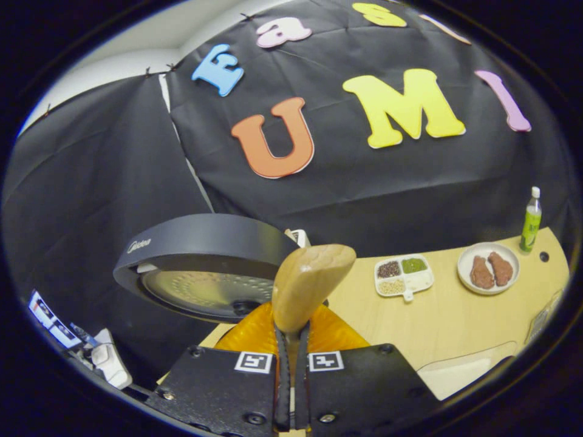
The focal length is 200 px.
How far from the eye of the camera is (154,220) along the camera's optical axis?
75.0 centimetres

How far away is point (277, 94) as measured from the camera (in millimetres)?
564

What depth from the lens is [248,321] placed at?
0.331ft

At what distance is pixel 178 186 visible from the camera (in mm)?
724

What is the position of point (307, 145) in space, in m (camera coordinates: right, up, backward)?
(0.056, 0.282, -0.613)

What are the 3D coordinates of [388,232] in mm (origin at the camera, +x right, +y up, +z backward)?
(343, -55, -622)

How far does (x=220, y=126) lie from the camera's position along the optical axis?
2.205 feet

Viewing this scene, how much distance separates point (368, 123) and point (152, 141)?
0.897 meters

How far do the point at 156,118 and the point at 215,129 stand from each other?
0.340 metres

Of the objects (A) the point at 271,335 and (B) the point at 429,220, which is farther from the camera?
(B) the point at 429,220

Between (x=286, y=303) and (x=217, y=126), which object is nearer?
(x=286, y=303)

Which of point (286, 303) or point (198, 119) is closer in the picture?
point (286, 303)

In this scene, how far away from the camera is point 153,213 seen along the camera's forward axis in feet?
2.434

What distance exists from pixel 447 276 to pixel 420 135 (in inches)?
19.17

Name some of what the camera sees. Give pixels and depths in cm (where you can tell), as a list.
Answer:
- raised lid [202, 258]
- wooden spoon [308, 282]: 7.7 cm
- green bottle [531, 220]
- white container [460, 371]
- table [445, 318]

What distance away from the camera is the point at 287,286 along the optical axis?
0.081 m

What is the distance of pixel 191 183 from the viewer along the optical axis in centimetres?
73.1

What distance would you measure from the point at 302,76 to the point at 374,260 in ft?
2.520
